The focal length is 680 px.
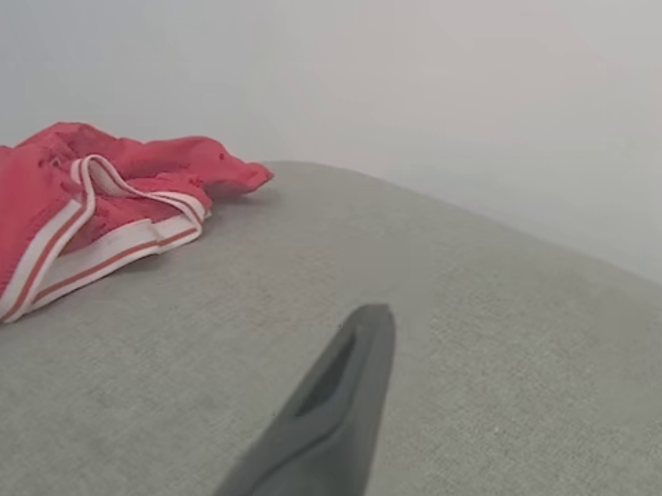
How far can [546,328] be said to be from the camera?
0.371 meters

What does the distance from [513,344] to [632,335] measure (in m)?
0.068

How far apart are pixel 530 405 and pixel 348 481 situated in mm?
252

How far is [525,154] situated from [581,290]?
9.67 inches

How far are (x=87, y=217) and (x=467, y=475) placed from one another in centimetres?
28.9

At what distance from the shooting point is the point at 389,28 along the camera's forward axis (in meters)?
0.661

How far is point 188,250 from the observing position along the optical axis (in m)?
0.491

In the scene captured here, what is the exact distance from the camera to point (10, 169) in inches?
18.17

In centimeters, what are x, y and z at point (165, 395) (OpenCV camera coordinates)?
(-7.7, 7.1, 36.7)

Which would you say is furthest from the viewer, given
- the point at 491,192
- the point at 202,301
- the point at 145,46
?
the point at 145,46

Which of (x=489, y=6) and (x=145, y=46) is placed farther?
(x=145, y=46)

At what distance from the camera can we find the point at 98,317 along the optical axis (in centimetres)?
43.3

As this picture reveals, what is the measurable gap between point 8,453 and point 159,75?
50.1 centimetres

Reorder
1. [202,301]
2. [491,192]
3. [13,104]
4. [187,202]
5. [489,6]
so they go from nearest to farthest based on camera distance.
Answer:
1. [202,301]
2. [187,202]
3. [489,6]
4. [491,192]
5. [13,104]

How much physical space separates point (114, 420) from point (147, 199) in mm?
177

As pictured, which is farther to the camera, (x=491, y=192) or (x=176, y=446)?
(x=491, y=192)

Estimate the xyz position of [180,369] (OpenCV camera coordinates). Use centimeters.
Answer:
(-7.3, 6.1, 38.2)

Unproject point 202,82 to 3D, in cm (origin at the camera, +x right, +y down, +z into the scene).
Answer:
(-13.0, -17.4, 76.0)

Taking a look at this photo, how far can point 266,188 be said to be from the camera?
566 mm

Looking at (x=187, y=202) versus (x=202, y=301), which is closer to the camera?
(x=202, y=301)

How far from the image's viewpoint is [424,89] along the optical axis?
0.667 metres

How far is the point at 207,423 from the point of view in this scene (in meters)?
0.346

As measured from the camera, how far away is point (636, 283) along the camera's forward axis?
1.312 ft
